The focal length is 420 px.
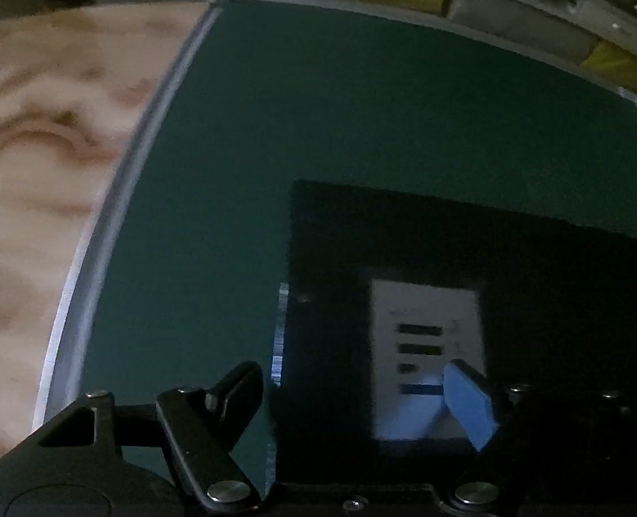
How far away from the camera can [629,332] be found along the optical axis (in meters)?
0.21

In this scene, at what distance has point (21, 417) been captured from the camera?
164mm

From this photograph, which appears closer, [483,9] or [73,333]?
[73,333]

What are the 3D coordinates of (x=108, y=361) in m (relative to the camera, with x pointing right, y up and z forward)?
(-0.101, -0.048, 0.178)

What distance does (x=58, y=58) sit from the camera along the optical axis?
31.5 centimetres

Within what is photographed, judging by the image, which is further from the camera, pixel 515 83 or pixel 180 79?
pixel 515 83

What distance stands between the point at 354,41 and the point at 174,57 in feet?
0.53

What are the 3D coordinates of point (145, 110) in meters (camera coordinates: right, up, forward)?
(-0.123, 0.103, 0.265)

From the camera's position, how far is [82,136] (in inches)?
10.44

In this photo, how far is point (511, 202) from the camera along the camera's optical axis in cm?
26.8

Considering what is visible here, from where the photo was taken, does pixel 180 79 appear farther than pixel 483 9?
No

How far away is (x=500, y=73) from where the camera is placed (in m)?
0.37

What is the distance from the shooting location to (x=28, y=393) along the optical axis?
0.17 meters

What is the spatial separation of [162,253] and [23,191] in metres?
0.13

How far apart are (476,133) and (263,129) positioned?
0.533 ft

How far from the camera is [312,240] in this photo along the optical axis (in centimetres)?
21.9

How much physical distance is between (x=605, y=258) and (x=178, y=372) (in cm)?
27.0
